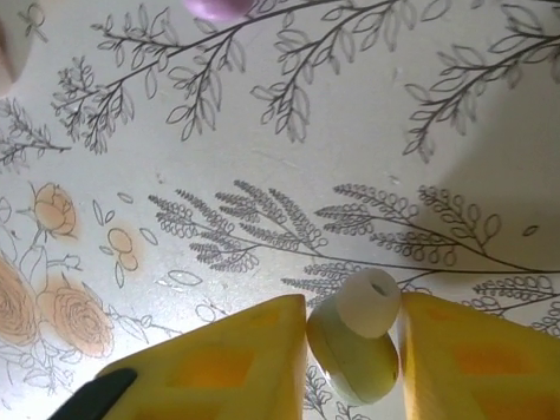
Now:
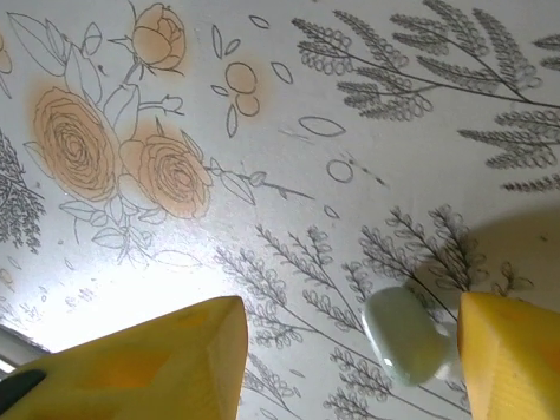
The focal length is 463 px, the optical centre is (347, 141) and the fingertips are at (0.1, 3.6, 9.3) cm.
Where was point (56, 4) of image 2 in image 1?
out of view
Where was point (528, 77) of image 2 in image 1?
[318, 238]
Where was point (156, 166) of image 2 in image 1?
[67, 313]
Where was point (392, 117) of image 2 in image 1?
[233, 270]
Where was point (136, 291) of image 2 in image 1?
out of view
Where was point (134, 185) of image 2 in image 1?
[52, 330]
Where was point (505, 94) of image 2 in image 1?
[305, 251]
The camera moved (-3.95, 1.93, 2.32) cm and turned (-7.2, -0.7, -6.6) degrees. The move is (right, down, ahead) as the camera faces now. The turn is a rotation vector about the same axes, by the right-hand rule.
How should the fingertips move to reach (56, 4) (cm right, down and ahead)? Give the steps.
In image 1: out of view, so can't triangulate
Depth: about 12.9 cm
Right of the camera = (x - centre x) * depth / focal length = (56 - 347) * 12.9 / 463 = -8.1 cm
Down from the camera = (y - centre y) * depth / focal length = (4 - 141) * 12.9 / 463 = -3.8 cm
Offset = (right, down, depth) - fingertips = (-8.1, -3.8, 12.9) - (0.1, 3.6, 9.3) = (-8.2, -7.4, 3.6) cm
Between the fingers? no
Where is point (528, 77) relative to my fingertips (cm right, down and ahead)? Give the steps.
In image 1: (318, 238)
Lens distortion: small
With the camera's turn undone = (318, 238) rotated by (7.2, 0.7, 6.6) degrees = (317, 175)
Shift in x = 317 - 528 = -211 px
Pixels from centre = 317 - 347 = -30 px
Depth = (focal length * move right - pixels from centre * move ahead) / shift = (463 * (-3.95) - (-30) * 2.32) / (-211) = (-1828.85 - (-69.6)) / (-211) = -1759.25 / (-211) = 8.3 cm
Right of the camera = (x - centre x) * depth / focal length = (528 - 347) * 8.3 / 463 = 3.2 cm
Down from the camera = (y - centre y) * depth / focal length = (77 - 141) * 8.3 / 463 = -1.1 cm
Offset = (right, down, depth) - fingertips = (3.2, -1.1, 8.3) - (0.1, 3.6, 9.3) = (3.1, -4.7, -1.0) cm
Between the fingers? no
